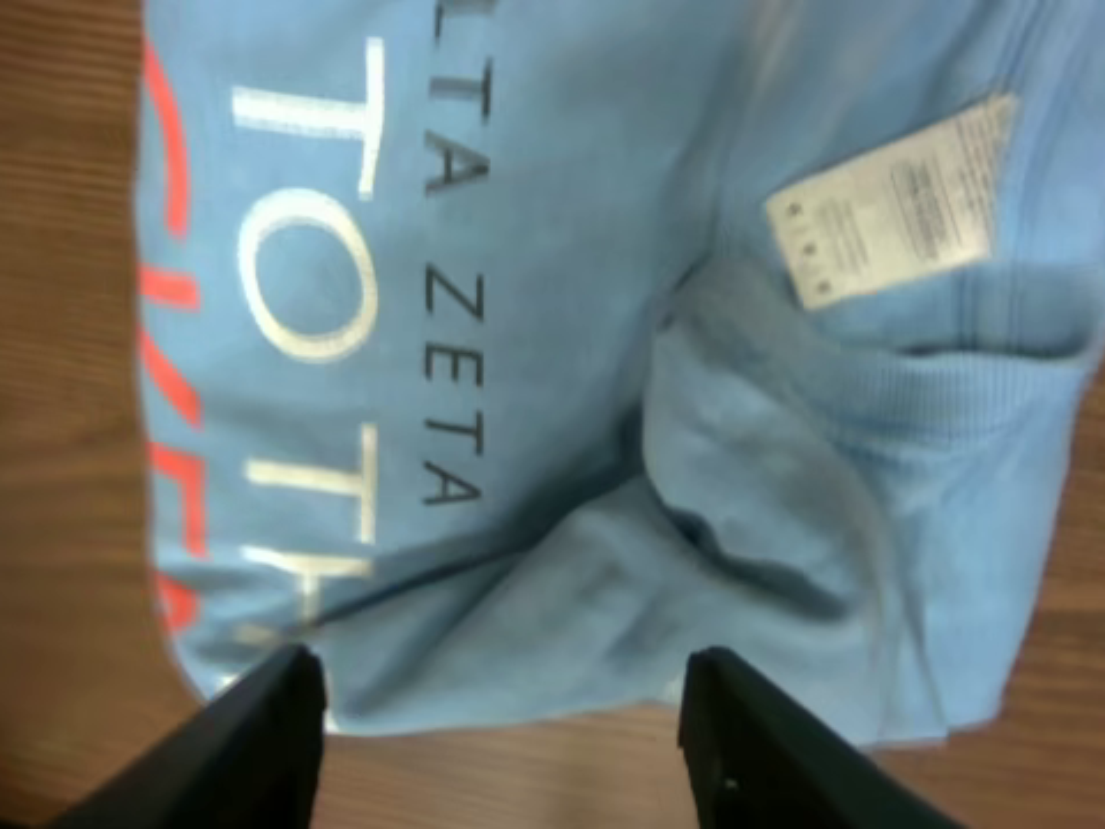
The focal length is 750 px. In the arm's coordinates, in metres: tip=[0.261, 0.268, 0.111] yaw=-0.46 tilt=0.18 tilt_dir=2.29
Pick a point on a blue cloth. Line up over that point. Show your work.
Blue cloth: at (542, 468)
Spot straight below the gripper: (566, 433)
Gap right in the picture ≈ -0.006 m
Gap up in the picture ≈ -0.008 m
Picture right, in the arm's axes = (cos(yaw), sin(yaw)) = (cos(-0.46), sin(-0.46)) = (0.896, -0.444)
Picture up, in the arm's axes = (-sin(yaw), cos(yaw)) = (0.444, 0.896)
Move = gap right × picture right + gap up × picture up = -0.006 × (0.896, -0.444) + (-0.008) × (0.444, 0.896) = (-0.009, -0.005) m
Target = tip + move = (0.261, 0.268) + (-0.009, -0.005) = (0.252, 0.263) m
Length of the move = √((-0.009)² + (-0.005)²) = 0.010 m
Already lined up (within 0.02 m)? 0.010 < 0.02, so yes
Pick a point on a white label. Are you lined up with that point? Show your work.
White label: at (885, 219)
Spot straight below the gripper: (566, 433)
Gap right in the picture ≈ 0.061 m
Gap up in the picture ≈ 0.050 m
Picture right, in the arm's axes = (cos(yaw), sin(yaw)) = (cos(-0.46), sin(-0.46)) = (0.896, -0.444)
Picture up, in the arm's axes = (-sin(yaw), cos(yaw)) = (0.444, 0.896)
Move = gap right × picture right + gap up × picture up = 0.061 × (0.896, -0.444) + 0.050 × (0.444, 0.896) = (0.077, 0.018) m
Target = tip + move = (0.261, 0.268) + (0.077, 0.018) = (0.338, 0.286) m
Length of the move = √(0.077² + 0.018²) = 0.079 m
Lined up (within 0.02 m)? 0.079 ≥ 0.02, so no
